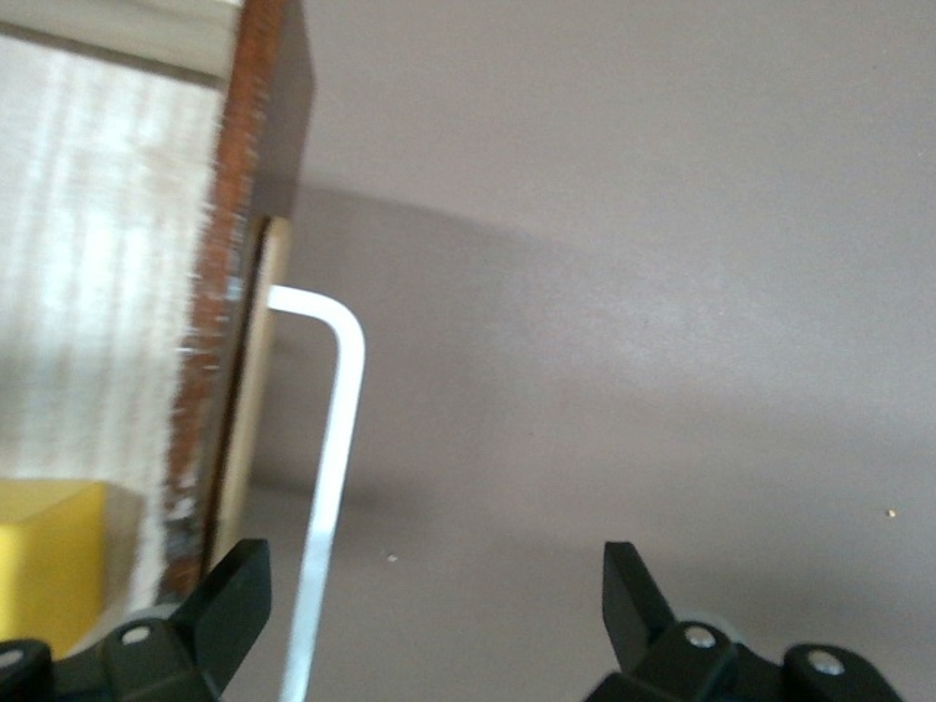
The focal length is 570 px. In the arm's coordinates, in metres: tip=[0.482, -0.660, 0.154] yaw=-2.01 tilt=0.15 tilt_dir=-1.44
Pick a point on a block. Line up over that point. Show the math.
Block: pixel (44, 563)
Where the gripper would land: (419, 465)
Offset right in the image ≈ -0.114 m
Offset up in the image ≈ 0.005 m (measured parallel to the ground, though from here the point appears below the landing spot)
Image right, in the arm's axes = (cos(yaw), sin(yaw)) = (cos(-2.01), sin(-2.01)) = (-0.425, -0.905)
Image up, in the arm's axes = (-sin(yaw), cos(yaw)) = (0.905, -0.425)
Move = offset right · image right + offset up · image up = -0.114 · (-0.425, -0.905) + 0.005 · (0.905, -0.425) = (0.053, 0.101) m
Target = tip + move = (0.482, -0.660) + (0.053, 0.101) = (0.535, -0.559) m
Length of the move = √(0.053² + 0.101²) = 0.114 m
Lined up before moving (within 0.02 m)? 0.114 ≥ 0.02, so no
